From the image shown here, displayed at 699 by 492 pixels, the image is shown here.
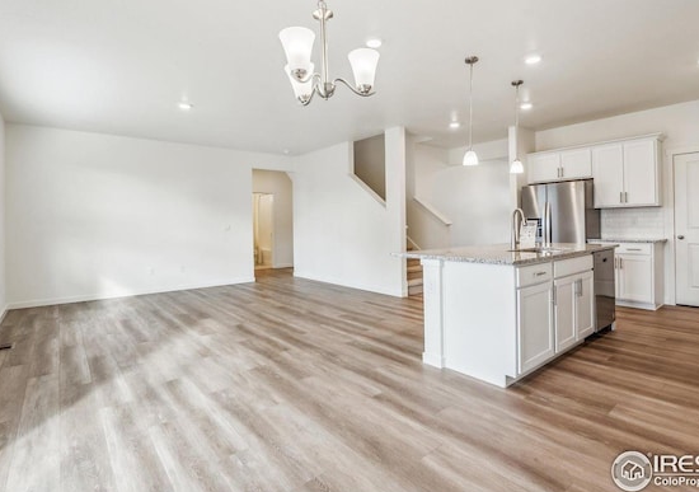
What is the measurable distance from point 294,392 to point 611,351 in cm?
276

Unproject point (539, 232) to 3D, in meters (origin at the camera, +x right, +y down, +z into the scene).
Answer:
(2.56, -0.19, 4.90)

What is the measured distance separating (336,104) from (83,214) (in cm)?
451

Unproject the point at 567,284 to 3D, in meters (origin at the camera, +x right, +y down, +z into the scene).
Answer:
(1.83, 0.32, 3.05)

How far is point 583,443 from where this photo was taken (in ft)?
6.18

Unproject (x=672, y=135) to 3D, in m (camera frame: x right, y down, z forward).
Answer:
(4.32, -1.48, 4.80)

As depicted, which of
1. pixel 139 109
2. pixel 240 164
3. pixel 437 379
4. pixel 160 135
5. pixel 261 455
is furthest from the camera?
pixel 240 164

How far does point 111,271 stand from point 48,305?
0.93m

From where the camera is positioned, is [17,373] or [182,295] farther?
[182,295]

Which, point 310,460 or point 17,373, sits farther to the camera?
point 17,373

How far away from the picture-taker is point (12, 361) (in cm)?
339

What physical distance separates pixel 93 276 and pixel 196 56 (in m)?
4.54

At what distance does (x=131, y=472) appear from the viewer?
5.84 ft

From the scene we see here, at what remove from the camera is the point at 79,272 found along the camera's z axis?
6.09m

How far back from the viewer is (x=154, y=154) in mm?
6668

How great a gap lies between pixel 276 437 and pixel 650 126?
604 cm

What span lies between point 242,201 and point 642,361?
684 cm

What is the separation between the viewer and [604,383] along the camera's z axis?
2.58 m

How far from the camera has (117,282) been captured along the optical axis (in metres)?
6.39

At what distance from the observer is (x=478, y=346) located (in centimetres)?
274

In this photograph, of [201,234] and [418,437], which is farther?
[201,234]

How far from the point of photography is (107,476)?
176 cm

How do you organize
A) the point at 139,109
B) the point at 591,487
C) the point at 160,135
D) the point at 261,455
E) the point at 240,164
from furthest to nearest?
the point at 240,164 > the point at 160,135 > the point at 139,109 > the point at 261,455 > the point at 591,487
